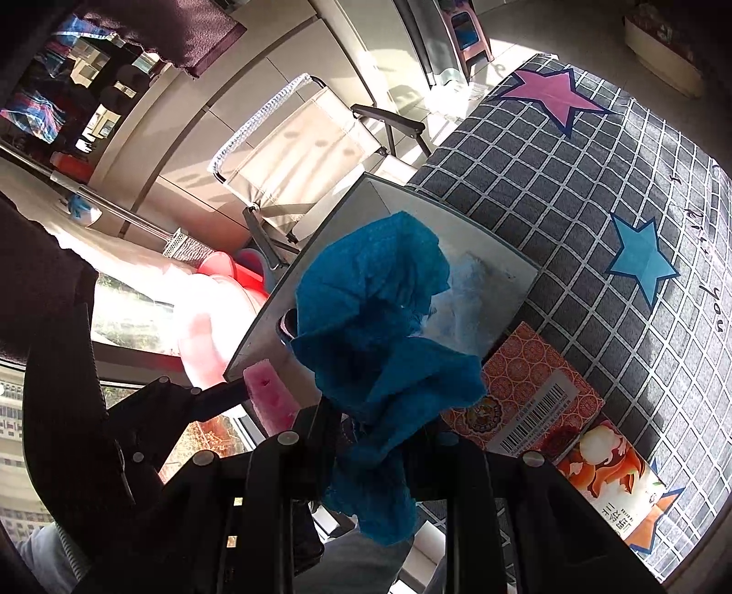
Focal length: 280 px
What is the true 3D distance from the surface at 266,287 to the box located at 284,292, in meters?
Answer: 0.792 m
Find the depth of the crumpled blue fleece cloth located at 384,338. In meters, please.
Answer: 0.099 m
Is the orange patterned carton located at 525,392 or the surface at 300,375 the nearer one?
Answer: the orange patterned carton located at 525,392
